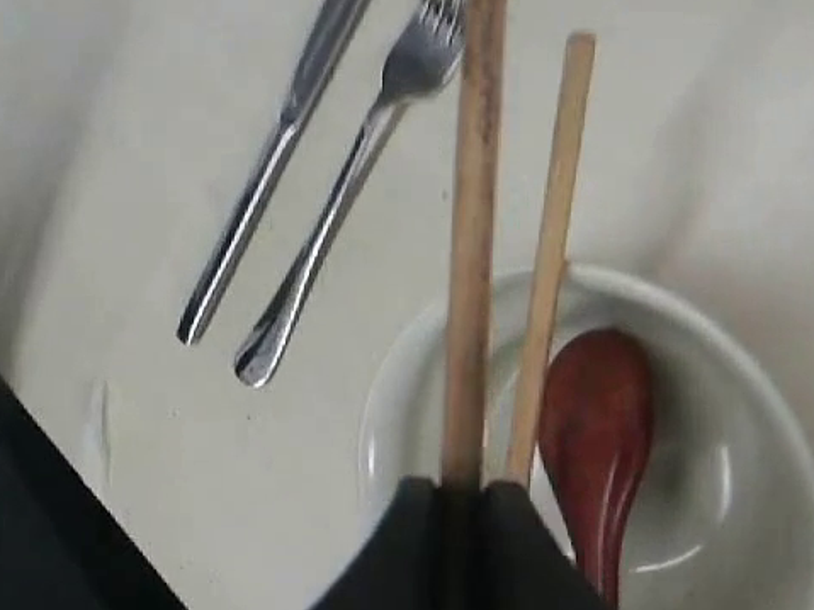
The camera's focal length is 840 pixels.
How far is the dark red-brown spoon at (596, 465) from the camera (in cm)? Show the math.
Physical span: about 2.8 cm
Endpoints: (542, 459), (642, 470)
Span in pixels = sqrt((642 - 542)^2 + (470 - 459)^2) = 101 px
Depth = focal length * physical span / span in pixels = 840 * 2.8 / 101 = 23.3 cm
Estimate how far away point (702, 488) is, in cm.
24.9
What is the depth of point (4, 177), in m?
0.43
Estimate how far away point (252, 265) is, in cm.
34.6
